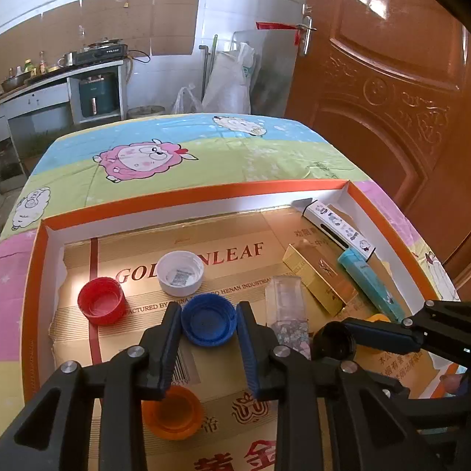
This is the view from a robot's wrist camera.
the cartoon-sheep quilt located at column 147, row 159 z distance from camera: 26 cm.
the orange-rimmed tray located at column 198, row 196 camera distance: 17 cm.
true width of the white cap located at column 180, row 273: 3 cm.
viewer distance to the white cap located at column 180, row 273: 14 cm.
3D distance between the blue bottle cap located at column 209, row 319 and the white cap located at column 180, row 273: 4 cm.
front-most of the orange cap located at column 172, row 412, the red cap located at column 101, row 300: The orange cap.
